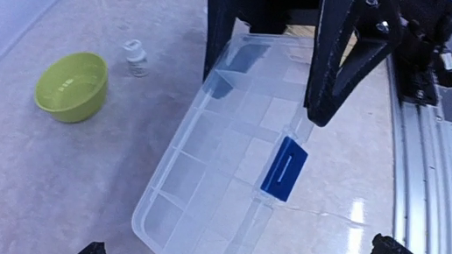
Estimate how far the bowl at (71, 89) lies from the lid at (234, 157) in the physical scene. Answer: around 375 millimeters
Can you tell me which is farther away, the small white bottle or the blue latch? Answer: the small white bottle
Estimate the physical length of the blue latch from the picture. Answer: around 23 millimeters
